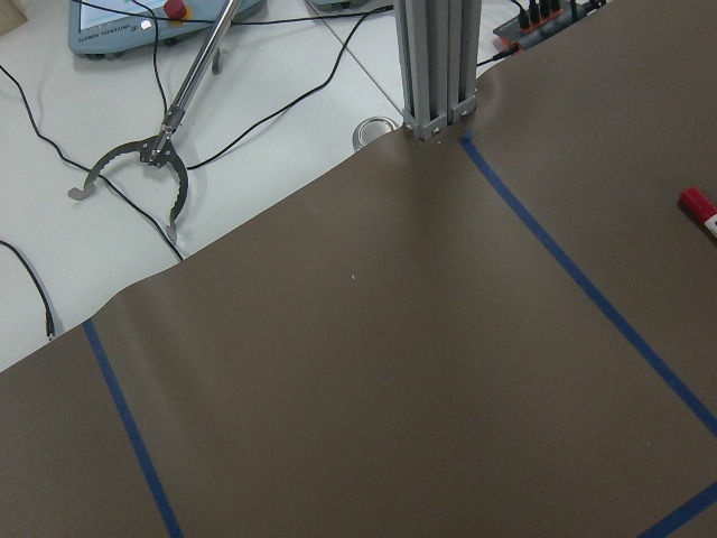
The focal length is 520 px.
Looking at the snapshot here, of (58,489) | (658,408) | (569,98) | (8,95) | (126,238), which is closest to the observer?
(658,408)

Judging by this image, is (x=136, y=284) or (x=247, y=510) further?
(x=136, y=284)

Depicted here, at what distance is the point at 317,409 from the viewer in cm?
43.8

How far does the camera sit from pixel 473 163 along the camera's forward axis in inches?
19.51

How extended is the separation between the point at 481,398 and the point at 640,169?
25.3cm

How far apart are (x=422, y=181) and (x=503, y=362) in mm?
185

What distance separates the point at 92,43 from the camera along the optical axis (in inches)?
29.08

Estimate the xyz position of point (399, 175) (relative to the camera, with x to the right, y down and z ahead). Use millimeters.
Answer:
(39, -93, 502)

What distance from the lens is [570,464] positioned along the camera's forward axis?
0.395 meters

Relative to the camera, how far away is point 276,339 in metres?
0.465

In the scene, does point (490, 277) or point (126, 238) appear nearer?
point (490, 277)

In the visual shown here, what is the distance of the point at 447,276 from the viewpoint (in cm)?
46.1

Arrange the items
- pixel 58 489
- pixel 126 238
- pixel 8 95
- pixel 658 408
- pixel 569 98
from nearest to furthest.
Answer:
pixel 658 408
pixel 58 489
pixel 569 98
pixel 126 238
pixel 8 95

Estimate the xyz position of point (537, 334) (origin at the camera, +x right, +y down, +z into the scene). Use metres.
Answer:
(0.148, 0.053, 0.432)

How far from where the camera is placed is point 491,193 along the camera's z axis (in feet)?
1.581

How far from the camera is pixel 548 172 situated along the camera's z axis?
48.1 centimetres

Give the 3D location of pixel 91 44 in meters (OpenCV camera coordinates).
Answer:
(-0.381, -0.323, 0.738)

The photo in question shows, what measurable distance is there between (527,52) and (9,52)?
772mm

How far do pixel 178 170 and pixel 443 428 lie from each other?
45.5 centimetres

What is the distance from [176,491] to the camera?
0.432 meters

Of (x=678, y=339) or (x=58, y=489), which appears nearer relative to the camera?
(x=678, y=339)

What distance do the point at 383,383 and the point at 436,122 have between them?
246 mm

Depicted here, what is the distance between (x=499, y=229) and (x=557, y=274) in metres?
0.064
